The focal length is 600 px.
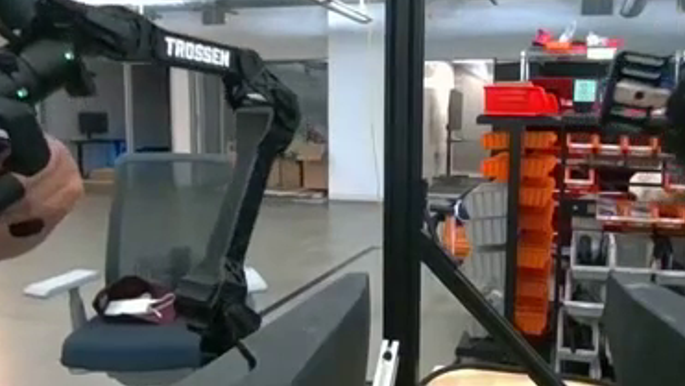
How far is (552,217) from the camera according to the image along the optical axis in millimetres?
2490

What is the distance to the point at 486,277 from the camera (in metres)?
2.71

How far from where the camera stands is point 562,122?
236.2 centimetres

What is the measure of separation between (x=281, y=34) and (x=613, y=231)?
14.112 feet

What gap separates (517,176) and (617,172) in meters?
0.45

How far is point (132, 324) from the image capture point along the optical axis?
2144mm

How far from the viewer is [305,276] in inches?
161.66

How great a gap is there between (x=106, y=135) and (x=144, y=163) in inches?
141.73

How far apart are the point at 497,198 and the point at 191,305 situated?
81.63 inches

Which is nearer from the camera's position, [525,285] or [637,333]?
[637,333]

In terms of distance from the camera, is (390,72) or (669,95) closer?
(669,95)

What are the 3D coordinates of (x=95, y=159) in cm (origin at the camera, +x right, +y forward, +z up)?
(-218.6, 571.2, 29.9)

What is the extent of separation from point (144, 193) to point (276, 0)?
147.22 inches

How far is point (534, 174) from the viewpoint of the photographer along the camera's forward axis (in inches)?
100.14

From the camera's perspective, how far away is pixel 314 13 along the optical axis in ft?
18.79

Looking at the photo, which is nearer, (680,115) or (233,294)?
(680,115)

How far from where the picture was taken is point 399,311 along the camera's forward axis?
2.216 feet

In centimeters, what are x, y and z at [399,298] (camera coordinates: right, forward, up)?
(6.7, 67.4, -11.9)

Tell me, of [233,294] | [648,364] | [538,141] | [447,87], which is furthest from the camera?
[447,87]

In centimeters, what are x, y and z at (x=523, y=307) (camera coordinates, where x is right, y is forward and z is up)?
(81.8, 260.5, -51.6)

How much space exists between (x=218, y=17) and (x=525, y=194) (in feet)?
13.63

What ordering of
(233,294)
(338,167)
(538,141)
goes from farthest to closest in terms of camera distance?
(338,167)
(538,141)
(233,294)

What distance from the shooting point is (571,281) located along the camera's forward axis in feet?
7.31
